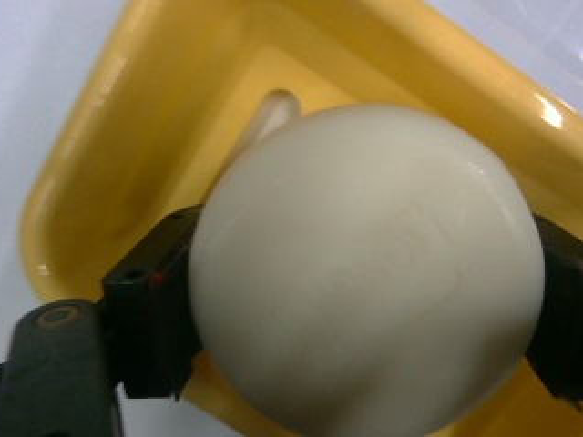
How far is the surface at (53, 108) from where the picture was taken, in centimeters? 11.6 cm
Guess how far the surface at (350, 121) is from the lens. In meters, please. 0.070 m
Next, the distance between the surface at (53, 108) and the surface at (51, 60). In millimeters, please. 13 mm
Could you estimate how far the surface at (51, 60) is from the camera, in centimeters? 11.3 cm
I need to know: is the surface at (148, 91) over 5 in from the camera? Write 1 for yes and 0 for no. 0
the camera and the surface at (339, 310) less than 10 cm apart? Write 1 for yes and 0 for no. 1
